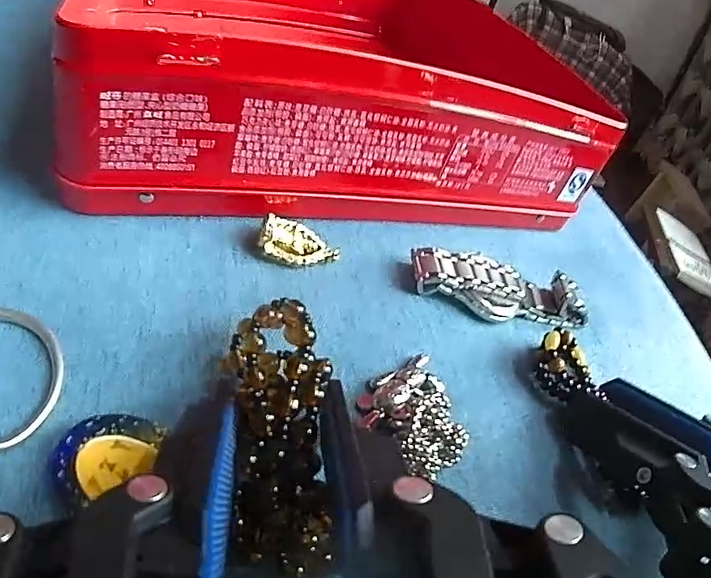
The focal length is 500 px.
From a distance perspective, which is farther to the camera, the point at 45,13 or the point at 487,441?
the point at 45,13

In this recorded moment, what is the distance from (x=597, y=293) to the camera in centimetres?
22.4

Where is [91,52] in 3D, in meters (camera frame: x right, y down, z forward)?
(-0.070, -0.065, 0.111)

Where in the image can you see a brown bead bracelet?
(276, 394)

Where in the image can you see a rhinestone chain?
(410, 410)

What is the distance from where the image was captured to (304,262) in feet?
0.55

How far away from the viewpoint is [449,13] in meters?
0.32

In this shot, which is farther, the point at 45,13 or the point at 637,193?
the point at 637,193

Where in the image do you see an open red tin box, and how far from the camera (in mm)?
(317, 134), 158 mm

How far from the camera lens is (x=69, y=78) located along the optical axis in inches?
4.55

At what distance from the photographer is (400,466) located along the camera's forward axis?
89 mm

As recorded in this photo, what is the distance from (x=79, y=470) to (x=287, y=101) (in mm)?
118

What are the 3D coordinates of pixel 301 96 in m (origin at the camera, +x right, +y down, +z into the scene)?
(-0.015, -0.059, 0.145)

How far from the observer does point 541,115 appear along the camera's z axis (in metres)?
0.18

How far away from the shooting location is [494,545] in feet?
0.23

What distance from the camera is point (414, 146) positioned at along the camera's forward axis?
175mm

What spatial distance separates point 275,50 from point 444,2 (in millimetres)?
258

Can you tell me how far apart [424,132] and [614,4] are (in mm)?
2409

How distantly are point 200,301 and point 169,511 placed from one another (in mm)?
82
